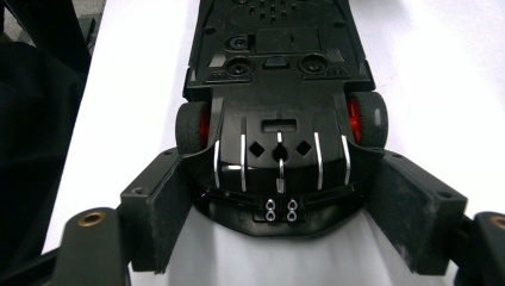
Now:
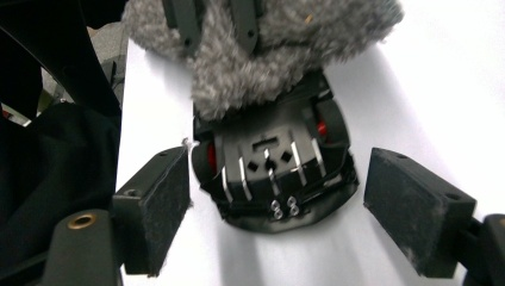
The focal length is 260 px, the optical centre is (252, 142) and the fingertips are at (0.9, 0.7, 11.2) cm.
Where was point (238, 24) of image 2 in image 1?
out of view
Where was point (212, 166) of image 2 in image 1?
[203, 136]
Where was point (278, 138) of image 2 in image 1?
[297, 122]
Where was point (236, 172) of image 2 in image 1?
[234, 151]
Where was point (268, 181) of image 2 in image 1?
[274, 174]
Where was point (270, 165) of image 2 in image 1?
[281, 153]
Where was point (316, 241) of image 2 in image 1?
[310, 255]
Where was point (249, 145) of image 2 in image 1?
[257, 122]
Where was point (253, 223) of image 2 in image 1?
[231, 218]
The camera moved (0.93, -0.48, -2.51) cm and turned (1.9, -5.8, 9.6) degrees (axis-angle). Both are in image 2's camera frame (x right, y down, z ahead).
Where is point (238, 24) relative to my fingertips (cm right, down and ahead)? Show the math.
Match in image 1: out of view, so can't triangulate
Depth ≈ 10.8 cm
Right of the camera = (x - centre x) · depth / focal length = (238 - 252) · 10.8 / 260 = -0.6 cm
Down from the camera = (y - centre y) · depth / focal length = (24 - 142) · 10.8 / 260 = -4.9 cm
Offset = (right, down, depth) - fingertips = (-0.6, -4.9, 10.8) - (0.9, 0.7, 11.2) = (-1.5, -5.6, -0.4) cm
Between the fingers? no
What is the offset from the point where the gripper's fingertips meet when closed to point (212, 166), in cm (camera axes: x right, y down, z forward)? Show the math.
Match in image 1: (203, 136)
Lens distortion: small
With the camera's turn undone = (203, 136) rotated by (-1.9, 5.8, -9.6) degrees = (230, 151)
Shift in x = 230 - 212 = 18 px
Pixels from centre = 230 - 252 = -22 px
Depth = (focal length · move right - pixels from centre · move ahead) / shift = (260 · 0.93 - (-22) · (-2.51)) / 18 = (241.8 - 55.22) / 18 = 186.58 / 18 = 10.4 cm
Right of the camera = (x - centre x) · depth / focal length = (212 - 252) · 10.4 / 260 = -1.6 cm
Down from the camera = (y - centre y) · depth / focal length = (166 - 142) · 10.4 / 260 = 1.0 cm
Offset = (right, down, depth) - fingertips = (-1.6, 1.0, 10.4) - (0.9, 0.7, 11.2) = (-2.5, 0.3, -0.8) cm
Between the fingers? maybe
